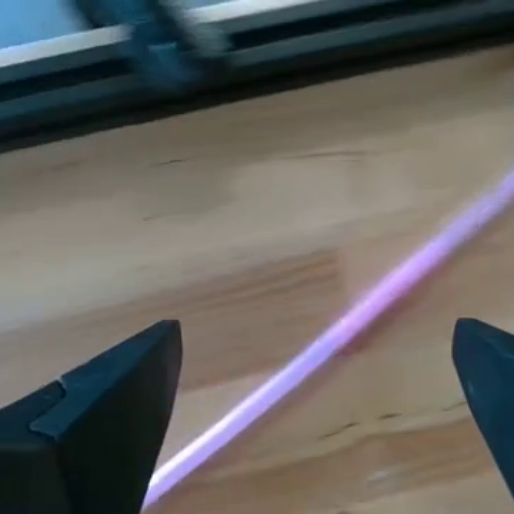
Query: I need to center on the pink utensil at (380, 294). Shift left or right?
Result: right
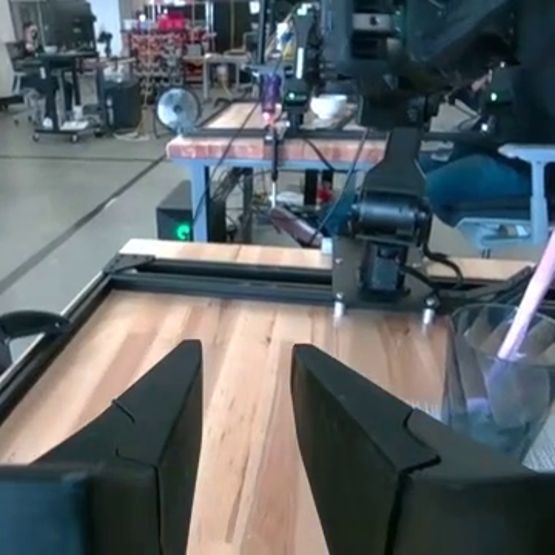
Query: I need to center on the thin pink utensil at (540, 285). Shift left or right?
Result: right
